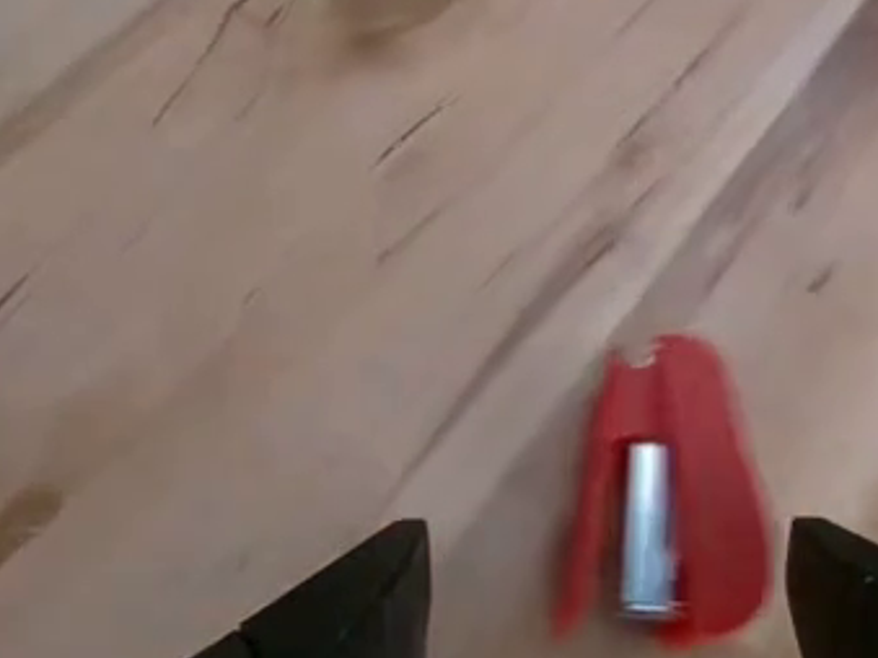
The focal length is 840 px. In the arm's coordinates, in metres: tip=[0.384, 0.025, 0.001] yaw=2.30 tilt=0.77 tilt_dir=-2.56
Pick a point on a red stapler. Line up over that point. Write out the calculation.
Red stapler: at (666, 446)
Where the gripper would land: (621, 554)
Error right in the image ≈ 0.004 m
Error up in the image ≈ 0.012 m
Image right, in the arm's axes = (cos(yaw), sin(yaw)) = (cos(2.30), sin(2.30)) = (-0.666, 0.746)
Image up, in the arm's axes = (-sin(yaw), cos(yaw)) = (-0.746, -0.666)
Move = error right · image right + error up · image up = 0.004 · (-0.666, 0.746) + 0.012 · (-0.746, -0.666) = (-0.012, -0.005) m
New position = tip + move = (0.384, 0.025) + (-0.012, -0.005) = (0.372, 0.020) m
Length of the move = √((-0.012)² + (-0.005)²) = 0.013 m
Lined up to begin with (within 0.02 m)? 0.013 < 0.02, so yes
